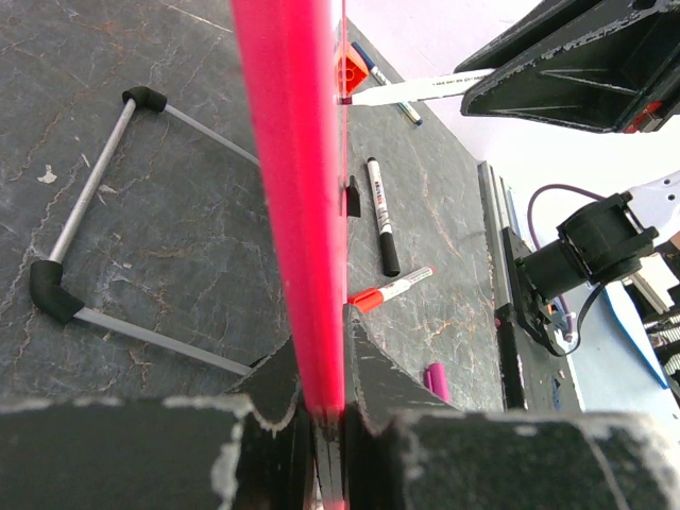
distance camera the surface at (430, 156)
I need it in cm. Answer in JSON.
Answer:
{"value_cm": 61.0}
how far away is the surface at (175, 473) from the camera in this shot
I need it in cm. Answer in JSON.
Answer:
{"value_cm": 3.1}
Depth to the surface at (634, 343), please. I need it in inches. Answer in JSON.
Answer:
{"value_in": 34.1}
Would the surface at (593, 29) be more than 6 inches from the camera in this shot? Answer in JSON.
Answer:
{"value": true}
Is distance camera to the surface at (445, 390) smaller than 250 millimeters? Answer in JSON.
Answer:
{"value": false}
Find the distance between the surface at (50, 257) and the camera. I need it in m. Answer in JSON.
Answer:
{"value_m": 0.184}
